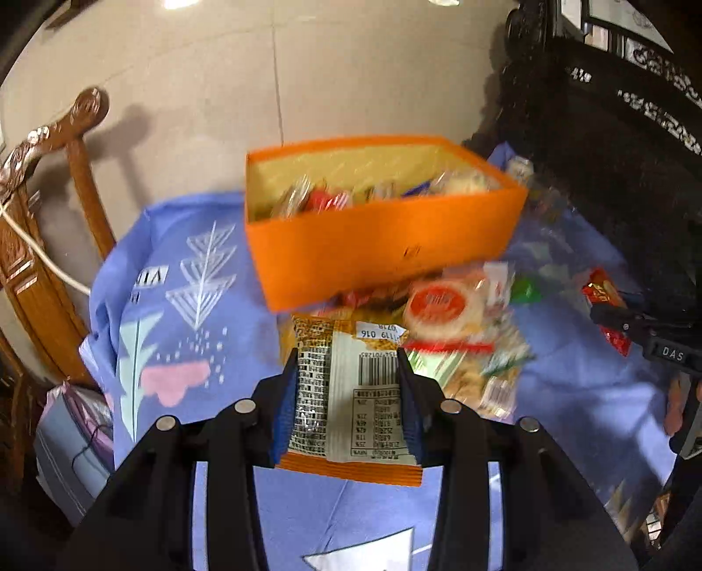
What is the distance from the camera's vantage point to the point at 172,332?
0.887ft

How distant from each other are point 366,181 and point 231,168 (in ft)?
0.824

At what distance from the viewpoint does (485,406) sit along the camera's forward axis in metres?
0.193

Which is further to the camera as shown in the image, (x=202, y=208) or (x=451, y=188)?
(x=202, y=208)

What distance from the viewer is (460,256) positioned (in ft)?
1.045

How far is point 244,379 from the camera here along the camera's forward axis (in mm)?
237

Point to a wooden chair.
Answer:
(89,189)

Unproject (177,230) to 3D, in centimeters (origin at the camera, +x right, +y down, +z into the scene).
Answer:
(-30.5, -10.6, 40.9)

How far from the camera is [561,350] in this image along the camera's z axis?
0.244m

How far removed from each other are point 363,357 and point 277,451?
0.173ft

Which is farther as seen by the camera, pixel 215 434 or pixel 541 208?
pixel 541 208

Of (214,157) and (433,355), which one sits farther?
(214,157)

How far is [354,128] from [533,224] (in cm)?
39.6

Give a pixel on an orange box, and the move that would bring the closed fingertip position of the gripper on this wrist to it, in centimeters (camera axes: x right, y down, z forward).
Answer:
(373, 246), offset (2.6, -7.7, 12.9)

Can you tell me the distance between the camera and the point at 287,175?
0.387m

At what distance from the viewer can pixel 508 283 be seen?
0.255 meters

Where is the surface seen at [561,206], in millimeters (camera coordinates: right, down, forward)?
(424, -164, 388)

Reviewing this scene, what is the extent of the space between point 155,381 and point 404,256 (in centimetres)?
30.6

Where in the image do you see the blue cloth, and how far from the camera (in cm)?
[184, 316], 28.6 cm

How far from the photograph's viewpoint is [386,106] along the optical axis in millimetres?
439
